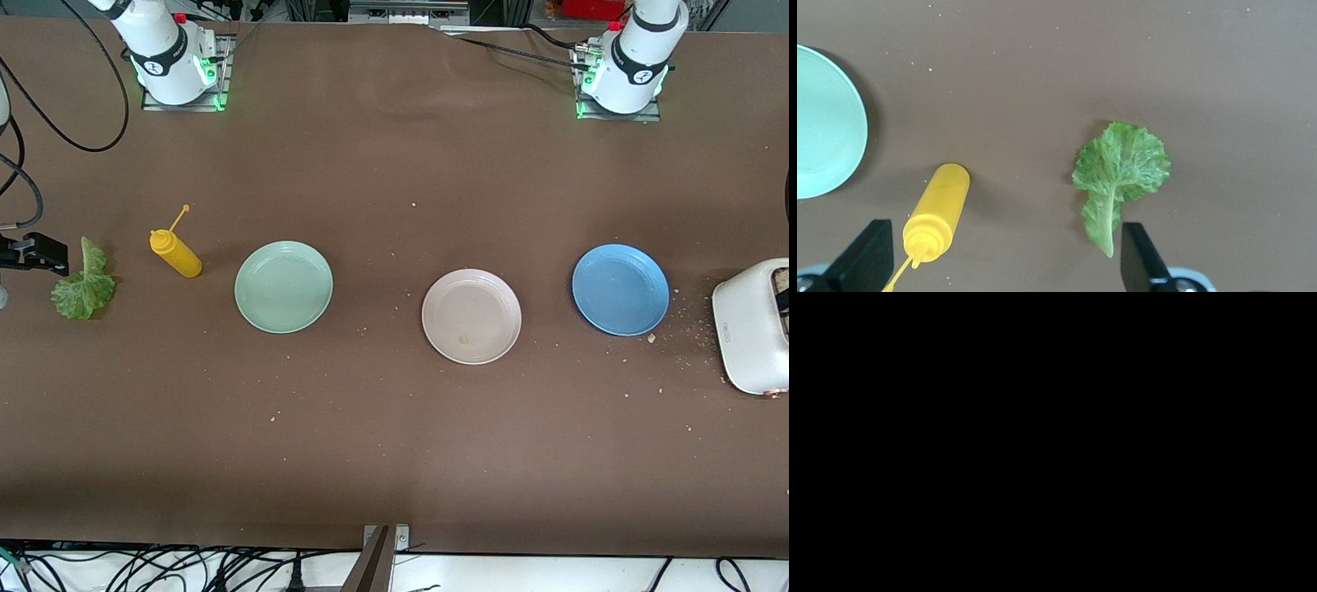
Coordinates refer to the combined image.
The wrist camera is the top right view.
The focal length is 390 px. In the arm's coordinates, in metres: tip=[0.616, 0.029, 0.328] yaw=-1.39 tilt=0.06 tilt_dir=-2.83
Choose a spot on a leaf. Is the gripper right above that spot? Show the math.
Leaf: at (1119, 168)
Where the gripper would land: (1022, 90)
Offset right in the image ≈ 0.120 m
Offset up in the image ≈ -0.099 m
Image right, in the arm's axes = (cos(yaw), sin(yaw)) = (cos(-1.39), sin(-1.39)) = (0.180, -0.984)
Image up, in the arm's axes = (-sin(yaw), cos(yaw)) = (0.984, 0.180)
Move = offset right × image right + offset up × image up = 0.120 × (0.180, -0.984) + (-0.099) × (0.984, 0.180) = (-0.076, -0.136) m
Goal = tip + move = (0.616, 0.029) + (-0.076, -0.136) = (0.540, -0.107) m
Distance to move = √((-0.076)² + (-0.136)²) = 0.156 m
Lined up (within 0.02 m)? 0.156 ≥ 0.02, so no
